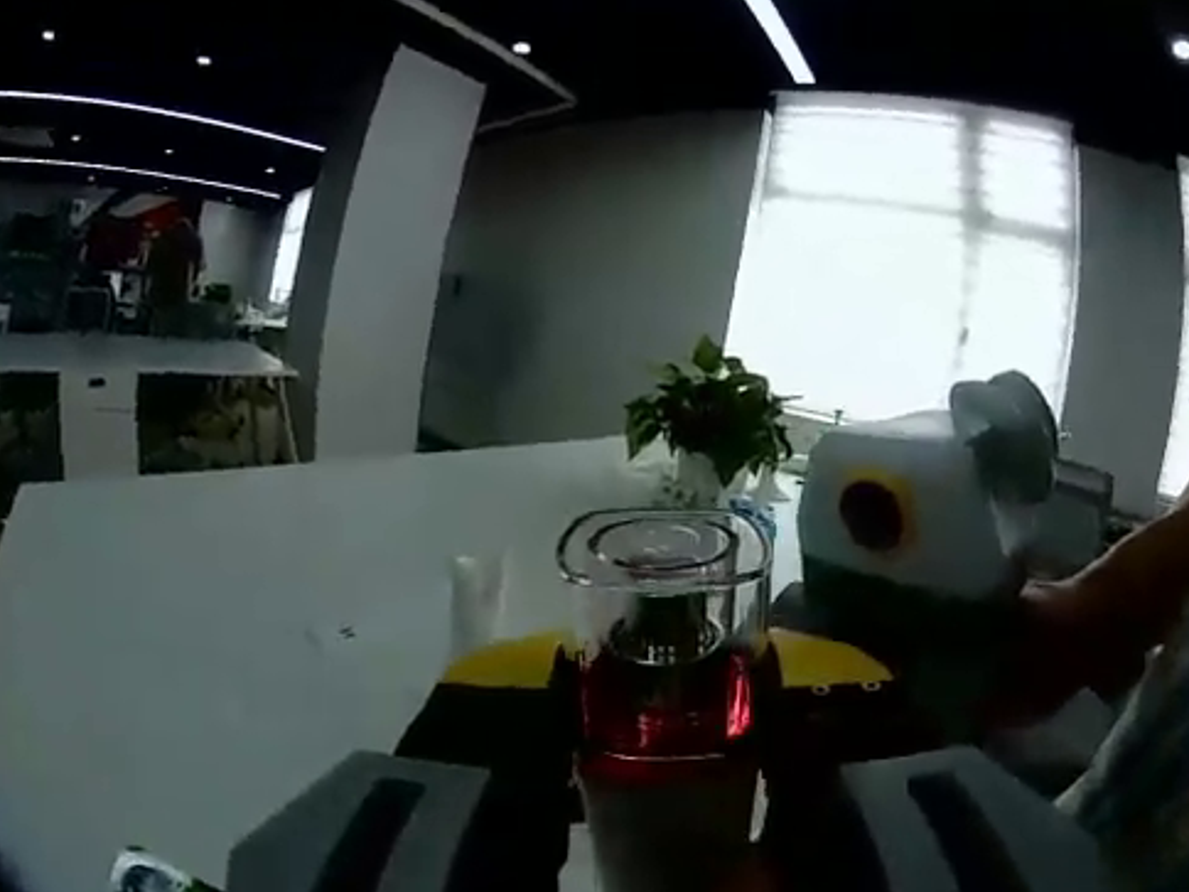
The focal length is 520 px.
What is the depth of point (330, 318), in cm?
222.1
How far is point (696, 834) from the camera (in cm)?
8.6
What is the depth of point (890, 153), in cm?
228.6
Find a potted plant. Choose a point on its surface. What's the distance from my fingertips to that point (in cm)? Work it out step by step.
Where the fingertips would meet: pixel (650, 599), depth ~ 12.4 cm
Potted plant: pixel (716, 414), depth ~ 110.7 cm
Forward = object depth - fingertip depth = 110.7 - 12.4 = 98.3 cm
Right of the fingertips ~ 12.2 cm
Down from the fingertips ~ -1.9 cm
Straight-line distance = sqrt(forward**2 + right**2 + down**2) = sqrt(98.3**2 + 12.2**2 + (-1.9)**2) = 99.1 cm
